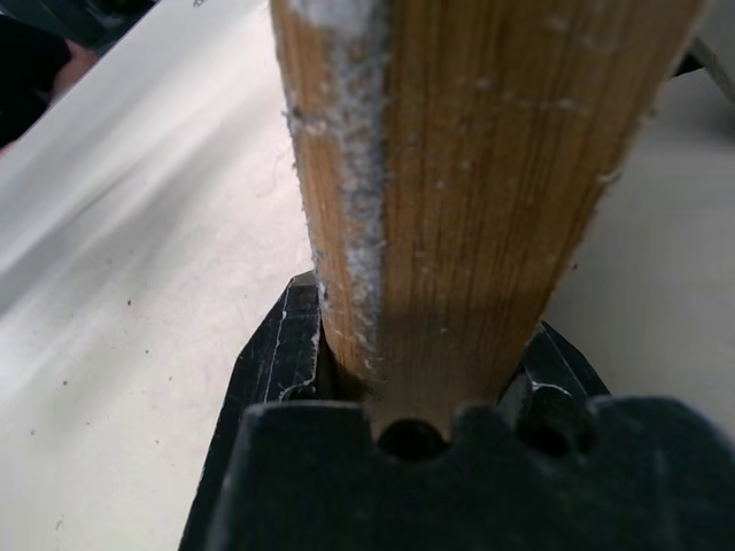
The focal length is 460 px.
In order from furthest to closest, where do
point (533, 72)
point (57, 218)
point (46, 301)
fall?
point (57, 218)
point (46, 301)
point (533, 72)

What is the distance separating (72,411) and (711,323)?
0.214 m

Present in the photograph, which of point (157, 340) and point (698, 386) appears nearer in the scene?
point (698, 386)

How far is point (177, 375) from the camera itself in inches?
6.48

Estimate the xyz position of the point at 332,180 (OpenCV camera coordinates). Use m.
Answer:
(-0.004, -0.013, 0.060)

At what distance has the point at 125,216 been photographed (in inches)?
9.97

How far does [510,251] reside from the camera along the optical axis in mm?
59

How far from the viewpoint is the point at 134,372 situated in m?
0.178

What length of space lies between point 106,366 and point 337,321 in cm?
16.6

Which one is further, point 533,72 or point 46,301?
point 46,301

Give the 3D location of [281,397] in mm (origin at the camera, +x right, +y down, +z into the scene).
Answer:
(-11, 17, 61)

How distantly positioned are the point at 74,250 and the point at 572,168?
0.937 feet

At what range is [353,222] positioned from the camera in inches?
2.43

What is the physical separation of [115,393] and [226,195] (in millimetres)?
98

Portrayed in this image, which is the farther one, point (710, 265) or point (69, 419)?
point (69, 419)

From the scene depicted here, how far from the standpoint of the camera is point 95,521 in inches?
5.63

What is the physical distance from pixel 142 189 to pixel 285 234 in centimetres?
13.1

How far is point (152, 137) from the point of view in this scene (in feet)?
0.988

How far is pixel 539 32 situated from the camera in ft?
0.153

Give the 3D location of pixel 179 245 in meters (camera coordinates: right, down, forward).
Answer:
(-0.086, -0.014, 0.213)

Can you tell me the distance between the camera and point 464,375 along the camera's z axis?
0.068 metres

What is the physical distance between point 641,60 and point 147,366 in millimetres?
180

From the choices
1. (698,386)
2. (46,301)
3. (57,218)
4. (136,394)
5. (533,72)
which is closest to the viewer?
(533,72)
